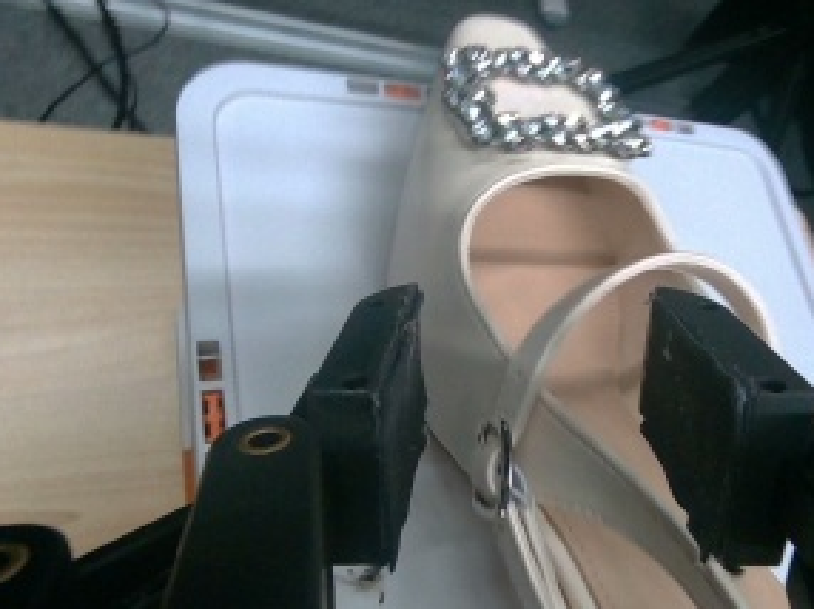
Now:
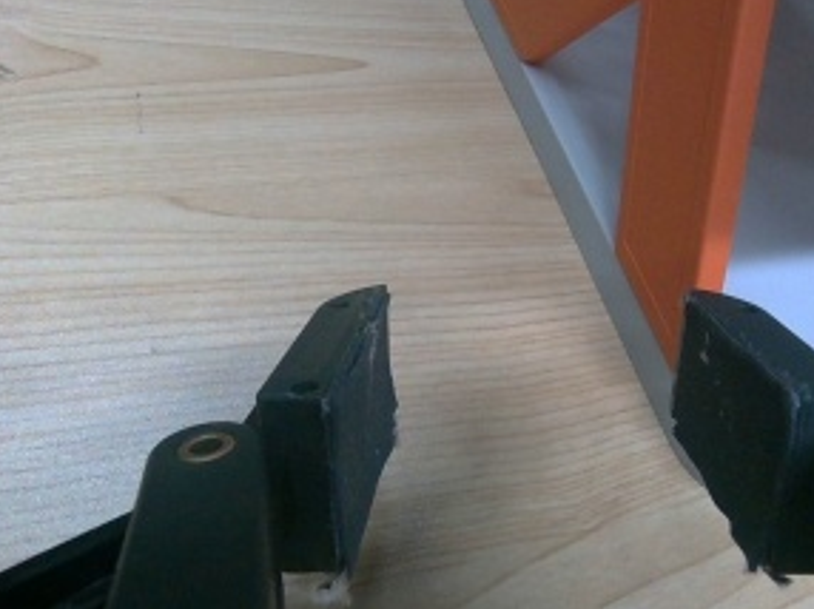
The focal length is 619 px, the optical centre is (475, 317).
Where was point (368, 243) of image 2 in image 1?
out of view
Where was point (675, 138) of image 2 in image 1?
out of view
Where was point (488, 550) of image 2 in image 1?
out of view
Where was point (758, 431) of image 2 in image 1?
on the gripper
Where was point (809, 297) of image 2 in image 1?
out of view
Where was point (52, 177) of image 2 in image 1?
out of view
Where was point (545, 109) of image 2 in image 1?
hidden
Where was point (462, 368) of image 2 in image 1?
out of view
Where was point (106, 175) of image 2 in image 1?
out of view
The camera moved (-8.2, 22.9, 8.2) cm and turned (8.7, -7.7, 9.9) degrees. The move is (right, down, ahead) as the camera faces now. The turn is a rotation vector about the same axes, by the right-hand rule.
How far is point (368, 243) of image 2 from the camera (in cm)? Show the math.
Same point in image 1: out of view, so can't triangulate
Estimated depth ≈ 15.2 cm
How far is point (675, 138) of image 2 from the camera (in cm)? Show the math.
Same point in image 1: out of view, so can't triangulate
Estimated depth ≈ 12.7 cm
